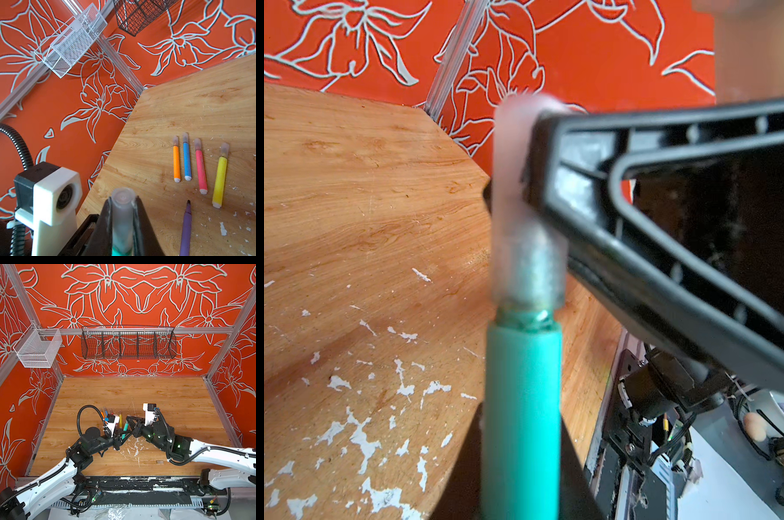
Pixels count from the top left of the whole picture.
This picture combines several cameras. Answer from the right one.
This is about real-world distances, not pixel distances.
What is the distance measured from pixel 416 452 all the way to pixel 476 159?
0.711m

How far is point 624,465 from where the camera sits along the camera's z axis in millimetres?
384

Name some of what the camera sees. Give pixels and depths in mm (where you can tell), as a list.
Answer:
- green pen (522, 405): 52 mm
- clear cap (512, 202)

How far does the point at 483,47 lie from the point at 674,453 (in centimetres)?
88.2

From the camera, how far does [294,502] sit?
193 mm

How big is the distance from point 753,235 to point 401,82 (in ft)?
2.698

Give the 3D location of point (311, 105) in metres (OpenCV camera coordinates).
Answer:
(-0.369, -0.251, 0.482)

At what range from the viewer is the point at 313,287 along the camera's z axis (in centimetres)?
29.0

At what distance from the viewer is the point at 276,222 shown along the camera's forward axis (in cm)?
30.9

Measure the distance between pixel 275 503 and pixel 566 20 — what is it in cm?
82.4

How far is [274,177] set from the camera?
13.55 inches

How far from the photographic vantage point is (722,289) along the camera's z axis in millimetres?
58

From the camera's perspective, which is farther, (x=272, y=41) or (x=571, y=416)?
(x=272, y=41)

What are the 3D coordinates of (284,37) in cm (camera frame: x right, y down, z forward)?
(-40.1, -34.8, 45.7)

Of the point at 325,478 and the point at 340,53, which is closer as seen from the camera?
the point at 325,478

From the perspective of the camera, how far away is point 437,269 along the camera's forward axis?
41.0cm

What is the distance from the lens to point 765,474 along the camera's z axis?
56.6 centimetres
